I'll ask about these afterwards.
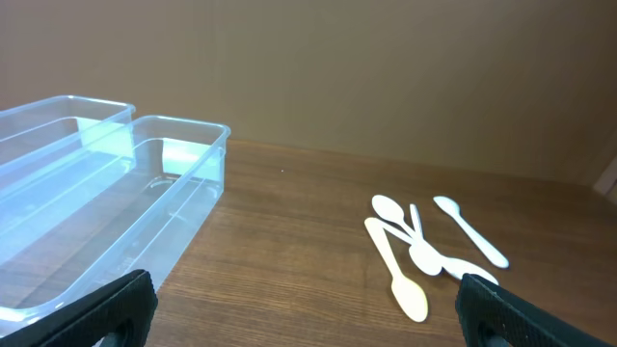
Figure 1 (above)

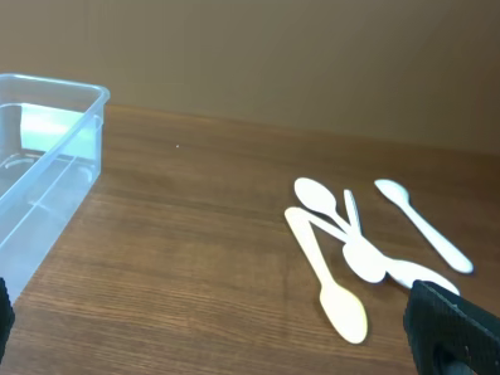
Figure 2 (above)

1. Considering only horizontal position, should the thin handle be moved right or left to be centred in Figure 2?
left
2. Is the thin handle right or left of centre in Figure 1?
right
